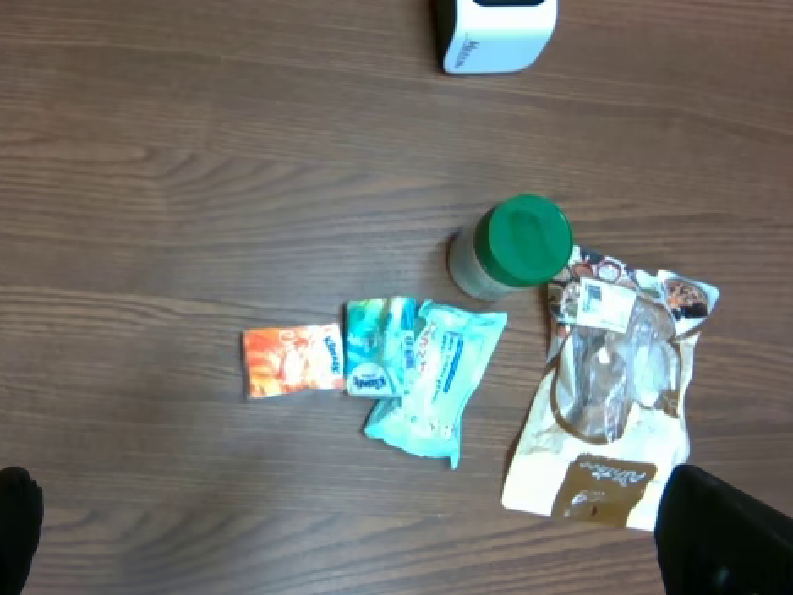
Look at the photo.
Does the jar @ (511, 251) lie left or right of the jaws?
The answer is right.

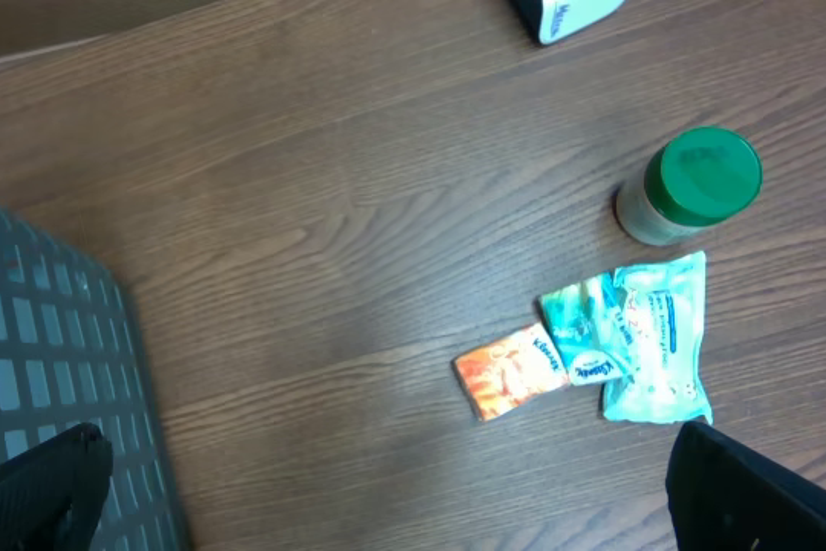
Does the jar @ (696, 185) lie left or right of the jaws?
The answer is right.

